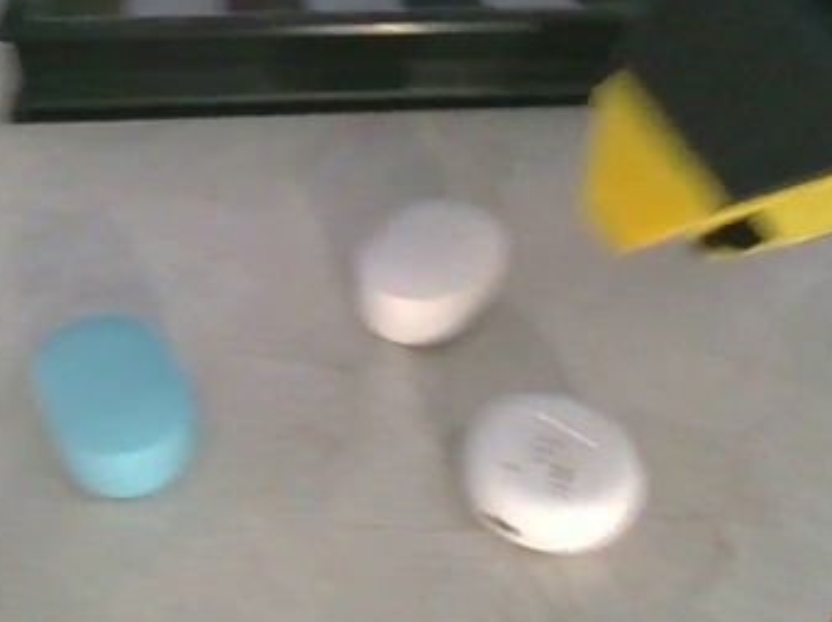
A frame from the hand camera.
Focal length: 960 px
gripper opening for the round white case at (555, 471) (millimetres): 50
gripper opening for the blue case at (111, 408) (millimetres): 41
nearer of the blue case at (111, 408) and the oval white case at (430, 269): blue case
